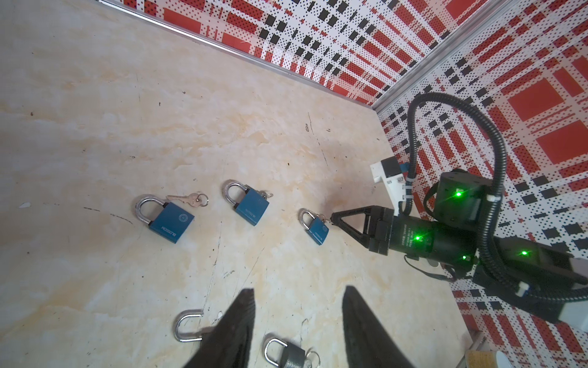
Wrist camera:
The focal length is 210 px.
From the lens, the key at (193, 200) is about 29.1 cm away.
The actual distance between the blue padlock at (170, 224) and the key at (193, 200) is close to 4.6 cm.
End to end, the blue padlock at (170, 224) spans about 6.5 cm.
